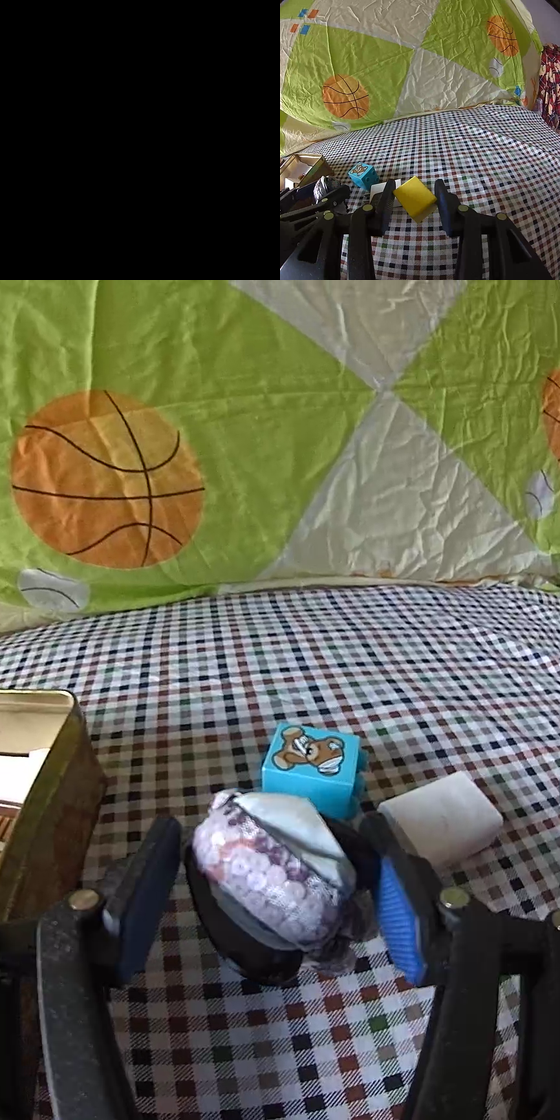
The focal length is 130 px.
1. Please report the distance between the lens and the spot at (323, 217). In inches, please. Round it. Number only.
2
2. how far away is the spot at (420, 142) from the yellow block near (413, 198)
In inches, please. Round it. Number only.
8
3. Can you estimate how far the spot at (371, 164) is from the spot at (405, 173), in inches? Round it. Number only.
3
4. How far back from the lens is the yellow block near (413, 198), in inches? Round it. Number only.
4
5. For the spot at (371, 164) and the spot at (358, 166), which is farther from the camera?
spot at (371, 164)
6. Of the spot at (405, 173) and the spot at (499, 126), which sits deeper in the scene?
spot at (499, 126)
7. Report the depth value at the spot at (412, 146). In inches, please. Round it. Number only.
11
